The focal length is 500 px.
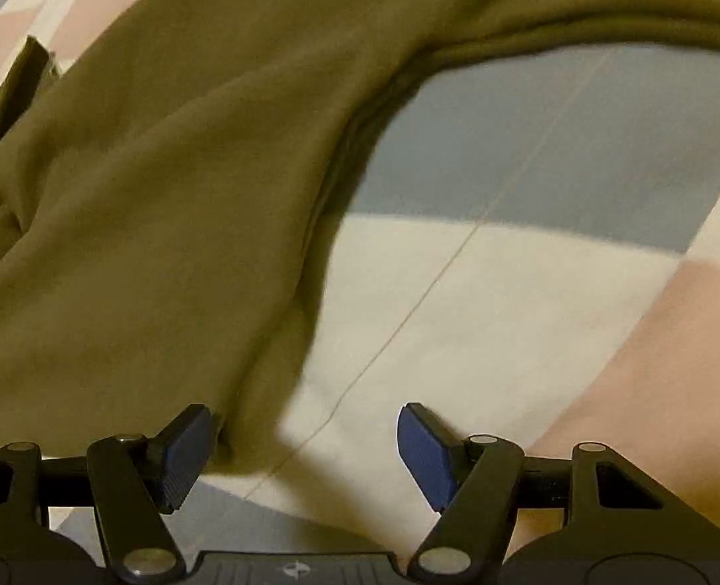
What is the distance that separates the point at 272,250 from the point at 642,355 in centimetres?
13.4

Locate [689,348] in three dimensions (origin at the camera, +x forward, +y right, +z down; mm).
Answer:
(127, 101, 16)

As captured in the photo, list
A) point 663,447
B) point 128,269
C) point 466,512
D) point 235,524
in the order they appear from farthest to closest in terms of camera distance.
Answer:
point 128,269 > point 235,524 > point 663,447 > point 466,512

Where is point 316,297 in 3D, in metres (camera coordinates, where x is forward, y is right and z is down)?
(0.185, -0.016, 0.002)

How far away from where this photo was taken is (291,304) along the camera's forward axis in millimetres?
187

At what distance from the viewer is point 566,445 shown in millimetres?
138

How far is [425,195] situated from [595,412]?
0.092 m

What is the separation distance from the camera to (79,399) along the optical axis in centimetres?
21.3

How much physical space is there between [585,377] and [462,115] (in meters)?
0.100

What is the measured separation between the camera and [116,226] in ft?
0.736

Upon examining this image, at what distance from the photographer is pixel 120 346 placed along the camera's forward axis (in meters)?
0.214

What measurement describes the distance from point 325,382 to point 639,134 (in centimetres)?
14.0

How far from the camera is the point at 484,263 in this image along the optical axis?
15.9 centimetres

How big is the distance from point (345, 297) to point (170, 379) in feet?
0.274

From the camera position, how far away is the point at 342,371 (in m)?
0.175

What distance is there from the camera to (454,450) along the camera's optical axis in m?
0.101

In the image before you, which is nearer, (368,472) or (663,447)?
(663,447)

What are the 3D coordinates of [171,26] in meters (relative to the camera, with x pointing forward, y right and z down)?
(0.234, -0.100, -0.149)

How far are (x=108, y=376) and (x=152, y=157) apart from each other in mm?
105

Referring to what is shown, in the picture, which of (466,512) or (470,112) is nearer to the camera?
(466,512)

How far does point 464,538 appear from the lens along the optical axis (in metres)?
0.064

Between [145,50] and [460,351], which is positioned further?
[145,50]

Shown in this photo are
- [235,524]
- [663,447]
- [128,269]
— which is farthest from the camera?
[128,269]
